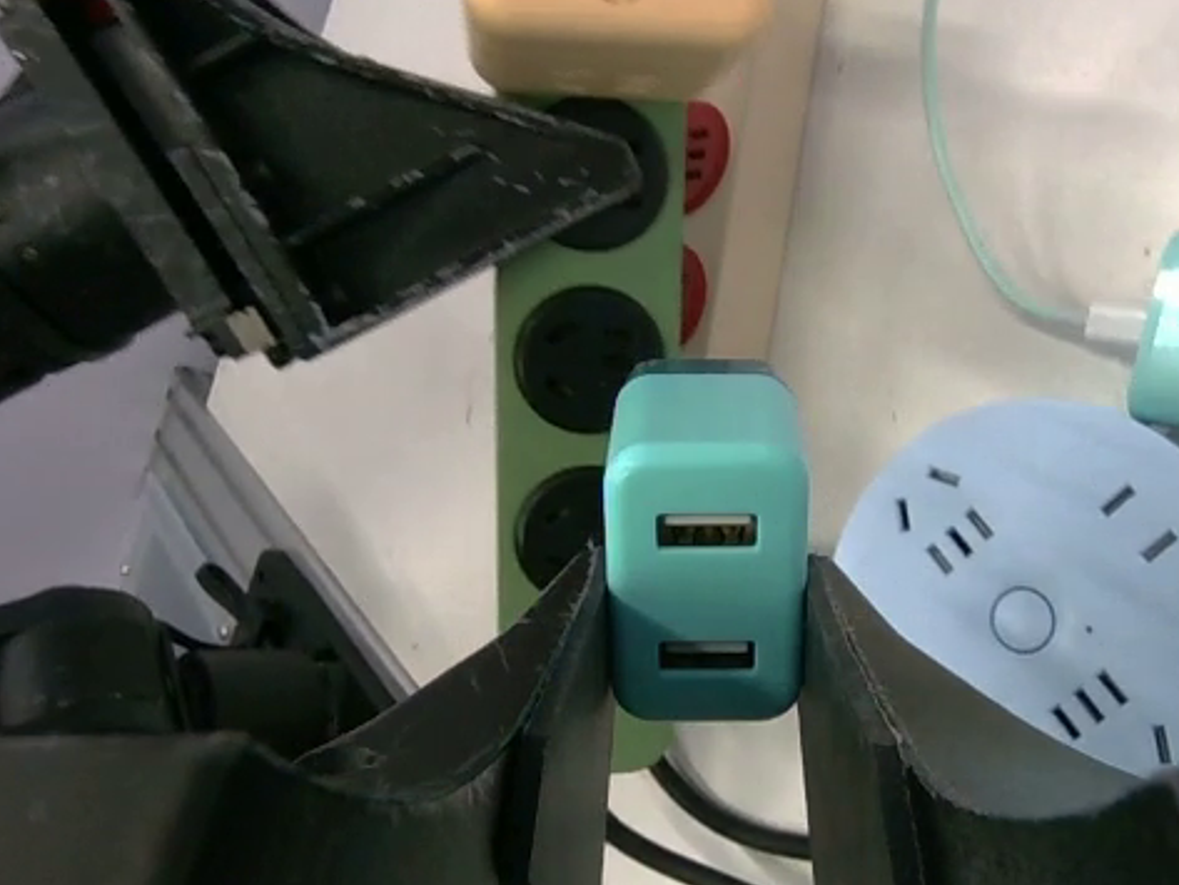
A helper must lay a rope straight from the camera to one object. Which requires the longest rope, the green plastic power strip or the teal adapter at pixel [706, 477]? the green plastic power strip
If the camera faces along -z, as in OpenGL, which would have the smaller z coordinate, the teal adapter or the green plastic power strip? the green plastic power strip
